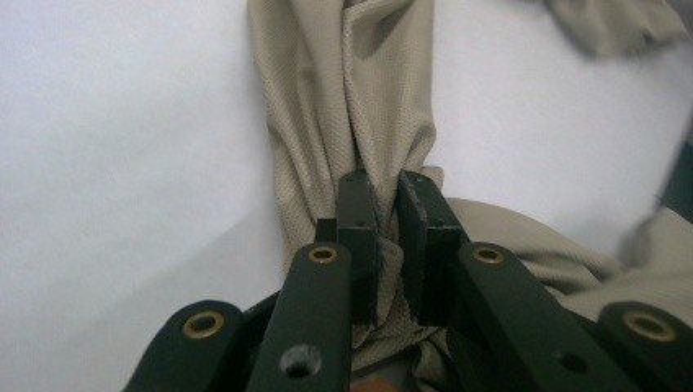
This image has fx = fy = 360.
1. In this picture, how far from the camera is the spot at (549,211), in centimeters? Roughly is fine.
about 16 centimeters
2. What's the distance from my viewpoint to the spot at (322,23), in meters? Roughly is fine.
about 0.13 meters
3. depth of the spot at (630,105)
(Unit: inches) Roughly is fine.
about 8 inches
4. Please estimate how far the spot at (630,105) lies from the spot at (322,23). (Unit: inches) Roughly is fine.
about 7 inches
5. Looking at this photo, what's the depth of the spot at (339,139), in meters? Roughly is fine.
about 0.12 meters
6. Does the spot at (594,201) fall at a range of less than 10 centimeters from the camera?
no
